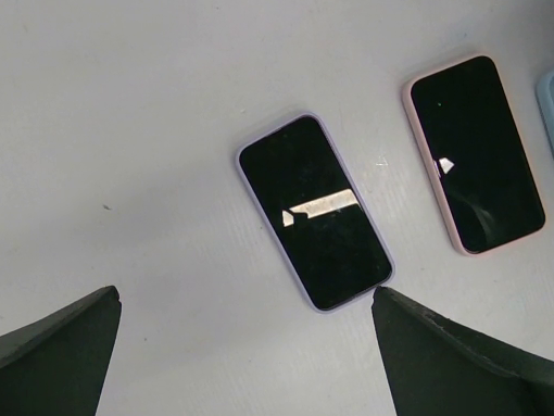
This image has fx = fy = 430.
Prompt: Which side of the pink-edged phone at pixel x=456, y=104 would you tap to send it toward the middle of the picture, right or left?
Response: right

Prompt: Would sliding the pink-edged phone at pixel x=456, y=104 a little rightward in the image bring it nearer to the lilac-edged phone at pixel x=304, y=191?
Response: no

Prompt: Which side of the lilac-edged phone at pixel x=304, y=191 is its near side to the gripper, right or left, as the camera sees it?
Response: left

